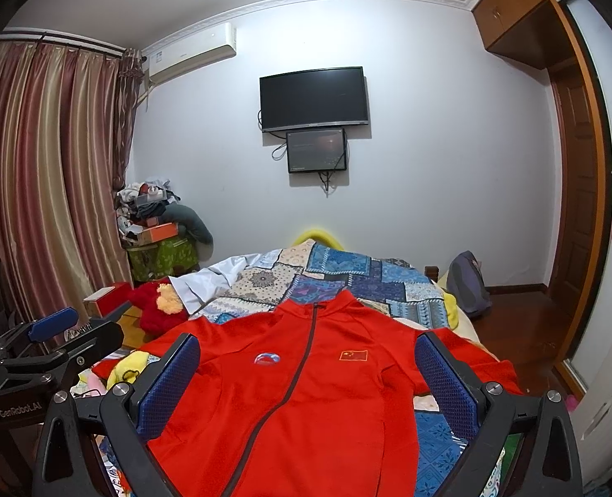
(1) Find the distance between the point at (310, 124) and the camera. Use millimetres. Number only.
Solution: 1597
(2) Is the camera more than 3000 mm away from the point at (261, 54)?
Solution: No
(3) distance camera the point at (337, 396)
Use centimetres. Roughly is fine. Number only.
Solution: 38
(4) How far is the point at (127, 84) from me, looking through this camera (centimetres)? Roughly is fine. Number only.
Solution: 155
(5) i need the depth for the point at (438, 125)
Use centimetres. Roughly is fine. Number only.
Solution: 149
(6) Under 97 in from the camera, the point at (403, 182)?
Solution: Yes
